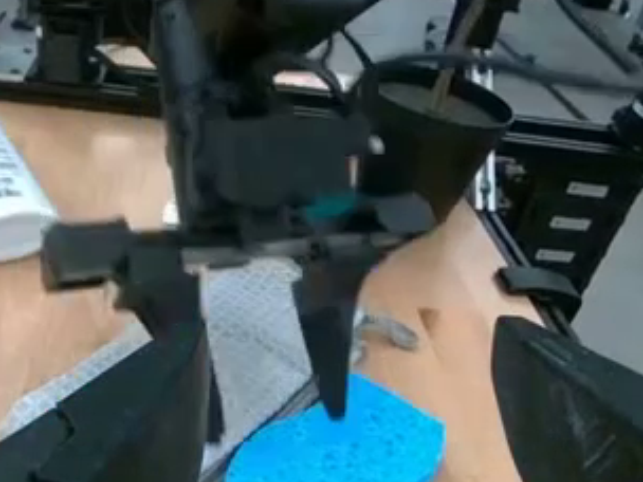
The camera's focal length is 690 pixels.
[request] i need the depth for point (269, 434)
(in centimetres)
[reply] Roughly 32.9 cm from the viewpoint.
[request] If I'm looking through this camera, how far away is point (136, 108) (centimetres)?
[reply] It's about 61.4 cm away.
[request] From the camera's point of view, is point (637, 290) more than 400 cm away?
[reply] No
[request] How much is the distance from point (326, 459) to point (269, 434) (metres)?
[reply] Roughly 0.029 m.
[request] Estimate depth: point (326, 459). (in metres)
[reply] Somewhere near 0.325 m.
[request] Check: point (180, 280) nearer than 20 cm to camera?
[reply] No
